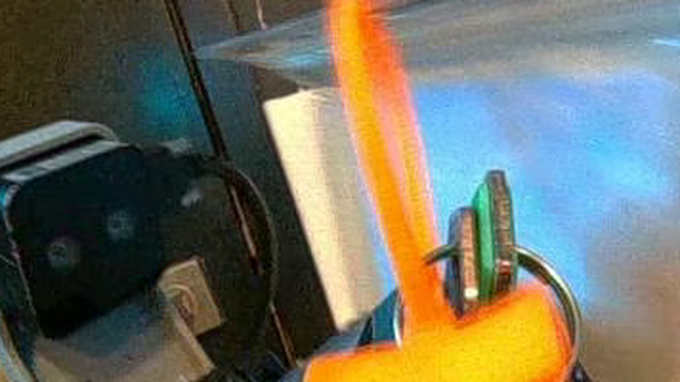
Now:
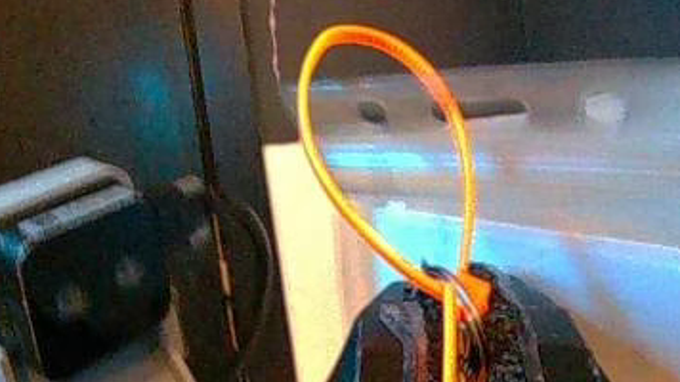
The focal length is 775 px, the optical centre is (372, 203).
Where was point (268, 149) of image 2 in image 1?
[268, 104]
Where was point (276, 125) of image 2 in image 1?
[272, 81]
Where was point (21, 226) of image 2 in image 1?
moved
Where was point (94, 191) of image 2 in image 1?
moved
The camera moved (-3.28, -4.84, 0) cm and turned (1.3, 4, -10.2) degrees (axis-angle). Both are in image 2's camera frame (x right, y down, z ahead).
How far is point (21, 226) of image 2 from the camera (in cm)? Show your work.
In image 1: it moved, so can't triangulate
Depth by eye: about 18.2 cm
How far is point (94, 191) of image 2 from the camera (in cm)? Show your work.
In image 1: it moved, so can't triangulate
Depth by eye: about 19.7 cm
